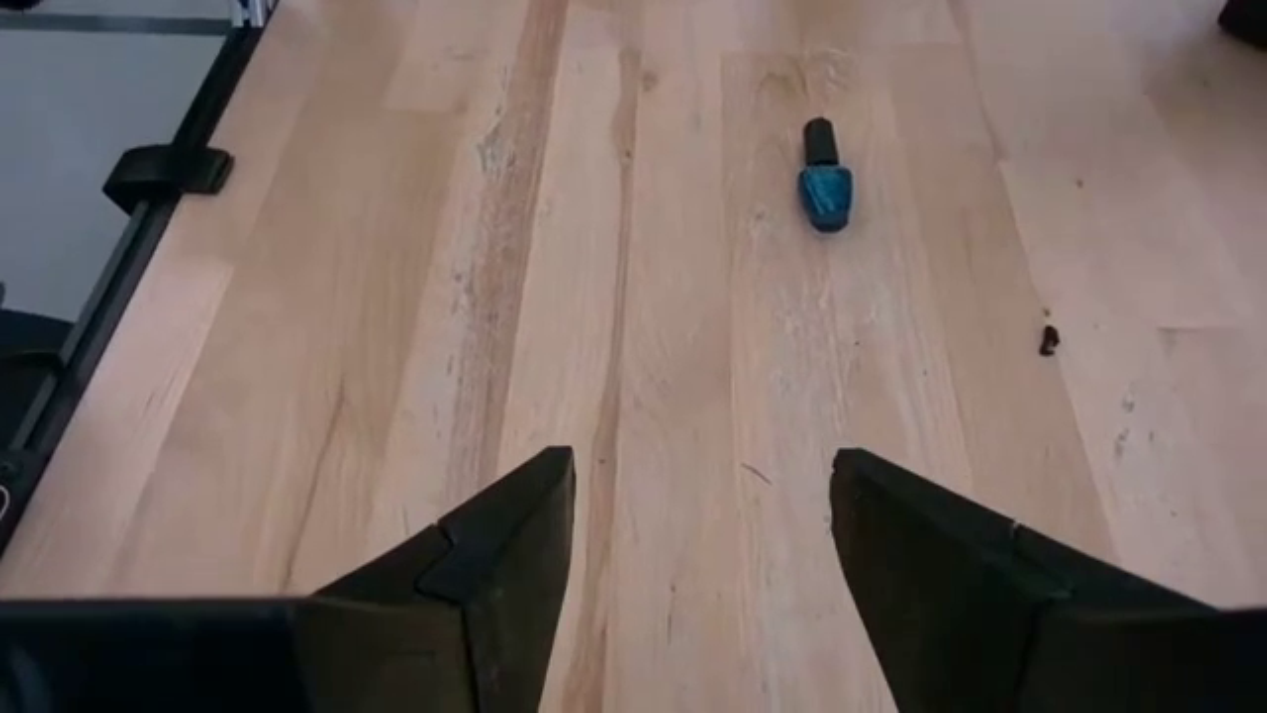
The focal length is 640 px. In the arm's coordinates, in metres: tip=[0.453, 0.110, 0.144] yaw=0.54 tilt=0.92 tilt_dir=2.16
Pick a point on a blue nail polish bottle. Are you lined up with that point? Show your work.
Blue nail polish bottle: pixel (826, 187)
Going straight down, the gripper lands at: (690, 619)
Offset right in the picture ≈ 0.071 m
Offset up in the picture ≈ 0.188 m
Picture right, in the arm's axes = (cos(yaw), sin(yaw)) = (cos(0.54), sin(0.54)) = (0.858, 0.514)
Picture up, in the arm's axes = (-sin(yaw), cos(yaw)) = (-0.514, 0.858)
Move = offset right * picture right + offset up * picture up = 0.071 * (0.858, 0.514) + 0.188 * (-0.514, 0.858) = (-0.036, 0.198) m
Target = tip + move = (0.453, 0.110) + (-0.036, 0.198) = (0.417, 0.308) m
Length of the move = sqrt((-0.036)^2 + 0.198^2) = 0.201 m
Lined up (within 0.02 m)? 0.201 >= 0.02, so no
